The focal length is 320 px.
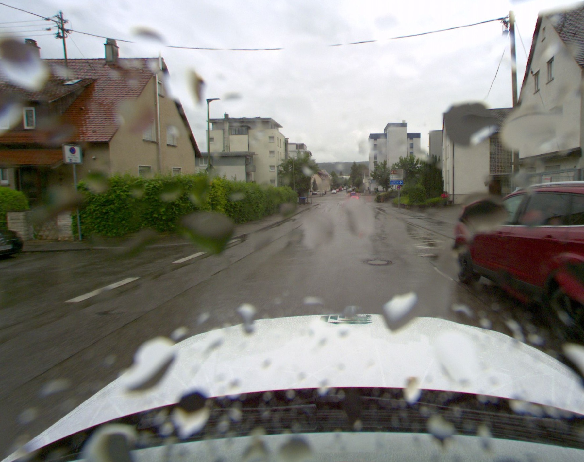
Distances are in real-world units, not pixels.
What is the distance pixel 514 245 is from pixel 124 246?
1241 centimetres

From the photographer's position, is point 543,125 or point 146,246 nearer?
point 146,246

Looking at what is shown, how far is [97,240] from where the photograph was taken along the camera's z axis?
12.9 m

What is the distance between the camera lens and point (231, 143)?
59.0 metres

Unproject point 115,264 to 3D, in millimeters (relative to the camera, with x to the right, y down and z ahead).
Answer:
(-6214, 1084, 12815)

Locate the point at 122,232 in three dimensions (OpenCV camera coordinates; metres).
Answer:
(-6.06, -0.03, 12.78)

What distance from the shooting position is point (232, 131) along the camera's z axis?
6066 centimetres

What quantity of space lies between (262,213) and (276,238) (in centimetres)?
1144

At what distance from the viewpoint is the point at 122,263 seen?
42.1ft

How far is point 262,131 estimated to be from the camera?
59788 mm

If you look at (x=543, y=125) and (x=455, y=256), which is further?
(x=543, y=125)

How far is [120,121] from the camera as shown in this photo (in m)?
15.7

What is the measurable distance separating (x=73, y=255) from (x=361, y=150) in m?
27.7

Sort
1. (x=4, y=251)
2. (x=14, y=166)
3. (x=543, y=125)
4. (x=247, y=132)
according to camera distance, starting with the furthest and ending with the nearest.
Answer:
(x=247, y=132), (x=543, y=125), (x=14, y=166), (x=4, y=251)

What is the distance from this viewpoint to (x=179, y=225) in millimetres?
13709

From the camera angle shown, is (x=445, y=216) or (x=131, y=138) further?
(x=445, y=216)

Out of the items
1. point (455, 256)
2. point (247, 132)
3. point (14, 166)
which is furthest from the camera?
point (247, 132)

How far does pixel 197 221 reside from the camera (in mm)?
14699

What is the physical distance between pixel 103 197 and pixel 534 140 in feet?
74.8

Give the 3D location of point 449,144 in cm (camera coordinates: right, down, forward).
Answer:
(1585, -853, 2920)

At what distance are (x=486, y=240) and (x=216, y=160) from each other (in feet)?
176

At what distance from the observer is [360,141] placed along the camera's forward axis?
32.9 metres

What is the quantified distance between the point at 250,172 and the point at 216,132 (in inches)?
471
